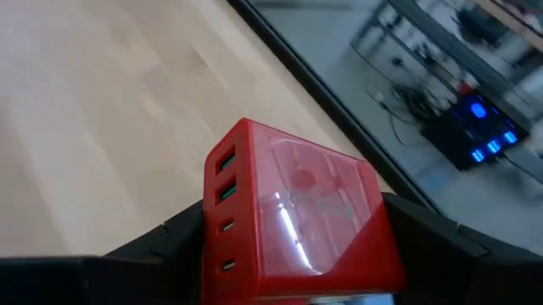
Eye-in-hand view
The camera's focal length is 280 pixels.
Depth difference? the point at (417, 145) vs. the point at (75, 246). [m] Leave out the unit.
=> 1.870
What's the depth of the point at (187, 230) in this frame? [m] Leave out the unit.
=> 0.071
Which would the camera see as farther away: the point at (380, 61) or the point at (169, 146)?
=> point at (380, 61)
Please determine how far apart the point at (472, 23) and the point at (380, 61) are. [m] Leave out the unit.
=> 0.714
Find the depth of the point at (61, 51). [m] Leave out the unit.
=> 0.271
